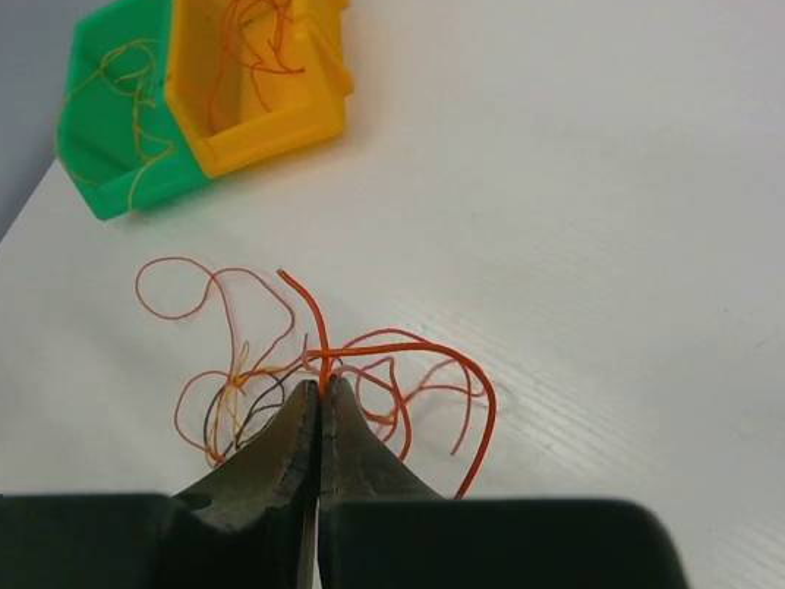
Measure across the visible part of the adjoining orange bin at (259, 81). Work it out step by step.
True span: about 13.3 cm
Edges: (167, 68), (346, 68)
Apparent span = 346 - 167 = 179 px
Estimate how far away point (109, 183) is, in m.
0.476
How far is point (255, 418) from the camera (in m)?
0.391
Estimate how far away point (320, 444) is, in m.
0.100
